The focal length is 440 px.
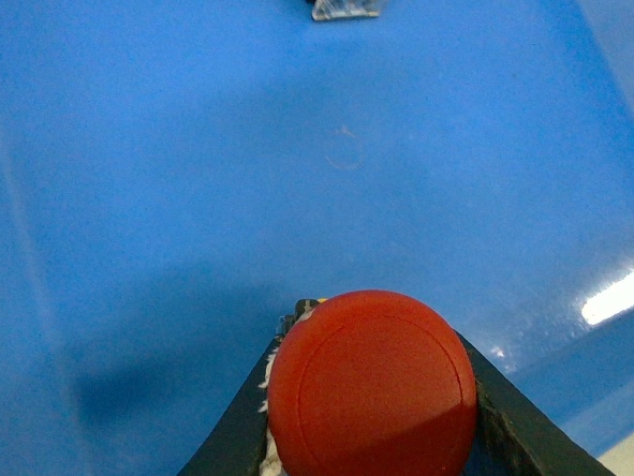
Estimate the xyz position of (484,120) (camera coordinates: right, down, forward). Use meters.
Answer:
(0.076, -0.053, 0.195)

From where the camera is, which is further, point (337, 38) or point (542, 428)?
point (337, 38)

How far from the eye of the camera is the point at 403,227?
16.9 cm

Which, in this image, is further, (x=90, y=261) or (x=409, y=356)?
(x=90, y=261)

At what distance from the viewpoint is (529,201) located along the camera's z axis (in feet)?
0.630

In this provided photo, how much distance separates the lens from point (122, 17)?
0.157m

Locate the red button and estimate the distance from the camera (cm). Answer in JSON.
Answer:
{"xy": [371, 395], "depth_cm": 7.0}

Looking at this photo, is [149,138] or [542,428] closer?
[542,428]

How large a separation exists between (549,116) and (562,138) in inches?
0.50

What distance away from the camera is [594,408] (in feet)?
0.516

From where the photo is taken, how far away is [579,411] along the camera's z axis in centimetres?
15.6

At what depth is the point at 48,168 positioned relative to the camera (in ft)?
0.451

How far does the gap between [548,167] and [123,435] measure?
20.1 centimetres

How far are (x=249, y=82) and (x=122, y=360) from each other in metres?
0.106

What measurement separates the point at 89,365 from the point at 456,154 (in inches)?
6.26

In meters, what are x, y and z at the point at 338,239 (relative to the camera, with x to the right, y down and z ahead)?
(0.008, 0.001, 0.161)

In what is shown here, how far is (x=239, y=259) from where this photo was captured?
148mm

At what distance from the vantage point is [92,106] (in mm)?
147
